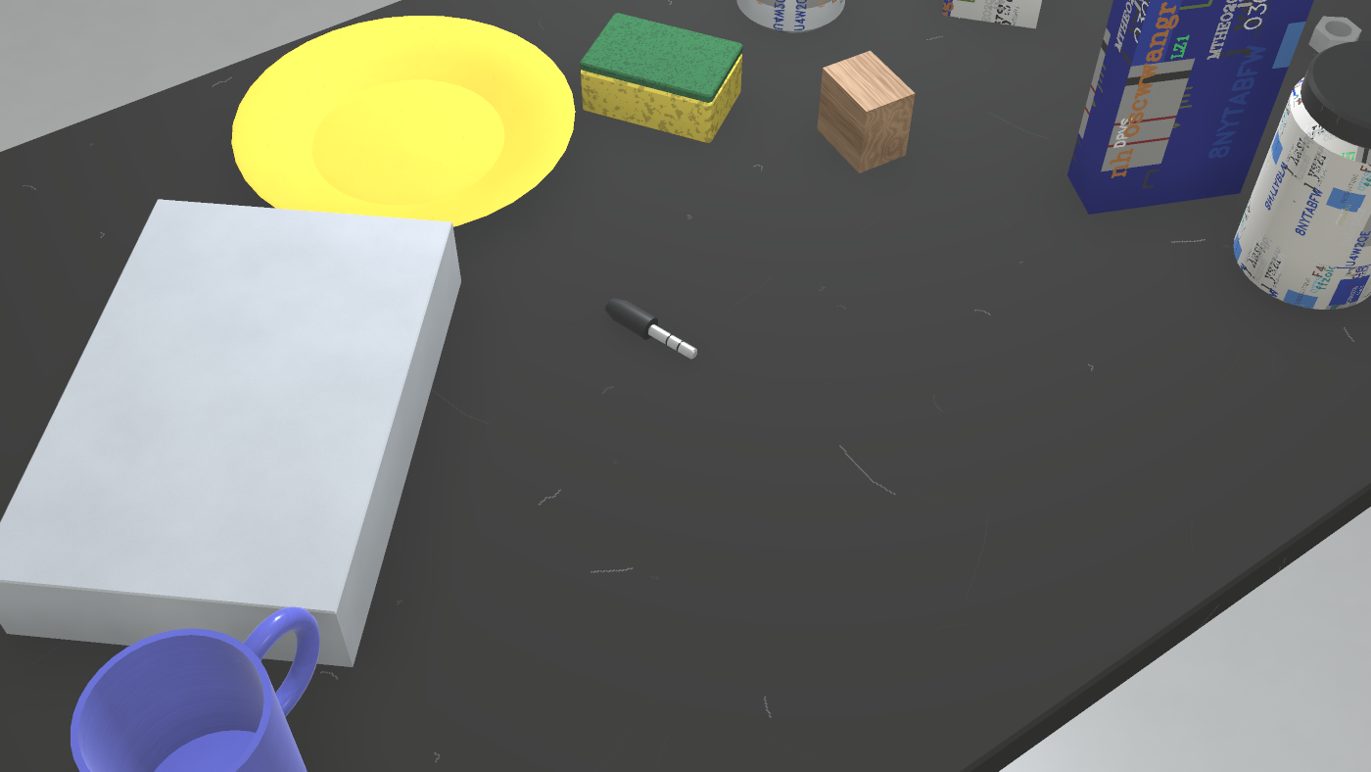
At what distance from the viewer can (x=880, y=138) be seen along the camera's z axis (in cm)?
89.0

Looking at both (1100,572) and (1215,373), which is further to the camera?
(1215,373)

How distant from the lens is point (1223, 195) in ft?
2.919

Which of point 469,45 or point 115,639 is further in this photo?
point 469,45

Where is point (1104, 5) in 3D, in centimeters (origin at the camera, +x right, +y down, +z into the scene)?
(28.1, -25.6, 101.3)

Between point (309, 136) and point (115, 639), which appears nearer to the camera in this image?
point (115, 639)

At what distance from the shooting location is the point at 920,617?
2.302 feet

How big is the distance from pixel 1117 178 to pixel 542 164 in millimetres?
331

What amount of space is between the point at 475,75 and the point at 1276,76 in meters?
0.472

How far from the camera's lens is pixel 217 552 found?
667mm

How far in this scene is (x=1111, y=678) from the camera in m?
0.694

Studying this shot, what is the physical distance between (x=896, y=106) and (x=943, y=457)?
229 mm

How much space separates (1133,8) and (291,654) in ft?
1.739

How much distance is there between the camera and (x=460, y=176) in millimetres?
892

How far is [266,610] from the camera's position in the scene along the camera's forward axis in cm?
65.2

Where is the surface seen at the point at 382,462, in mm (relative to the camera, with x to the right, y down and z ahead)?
(-141, 36, 704)

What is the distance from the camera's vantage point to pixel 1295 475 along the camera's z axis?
0.757 meters
